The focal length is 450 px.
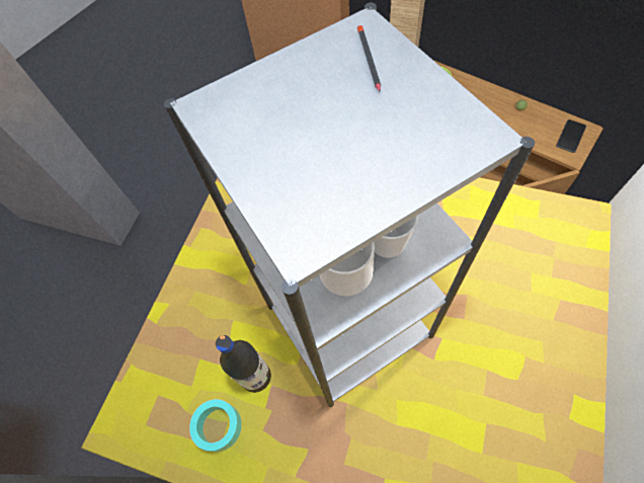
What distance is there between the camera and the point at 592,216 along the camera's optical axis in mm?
1235

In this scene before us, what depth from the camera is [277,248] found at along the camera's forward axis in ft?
1.441

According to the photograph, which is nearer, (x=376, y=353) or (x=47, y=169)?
(x=376, y=353)

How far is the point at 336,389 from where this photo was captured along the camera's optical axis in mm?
1053

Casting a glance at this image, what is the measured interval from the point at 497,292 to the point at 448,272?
13.1cm

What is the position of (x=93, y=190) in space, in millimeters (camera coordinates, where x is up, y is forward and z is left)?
(232, 2059, 1045)

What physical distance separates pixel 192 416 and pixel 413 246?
0.665 meters

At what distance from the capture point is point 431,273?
2.200 feet

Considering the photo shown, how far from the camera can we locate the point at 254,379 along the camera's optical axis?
0.976 meters

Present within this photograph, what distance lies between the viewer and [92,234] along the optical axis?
7.609ft

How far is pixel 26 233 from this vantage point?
95.51 inches

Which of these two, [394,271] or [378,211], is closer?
[378,211]

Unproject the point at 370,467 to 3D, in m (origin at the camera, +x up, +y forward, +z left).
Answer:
(-0.494, 0.985, -0.105)

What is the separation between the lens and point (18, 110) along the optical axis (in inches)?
63.25

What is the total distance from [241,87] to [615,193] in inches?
92.59

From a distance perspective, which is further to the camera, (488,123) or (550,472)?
(550,472)

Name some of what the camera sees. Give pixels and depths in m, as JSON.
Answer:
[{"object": "pen", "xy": [369, 58], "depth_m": 0.545}, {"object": "bottle", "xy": [243, 364], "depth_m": 0.899}]

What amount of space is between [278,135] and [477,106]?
225 millimetres
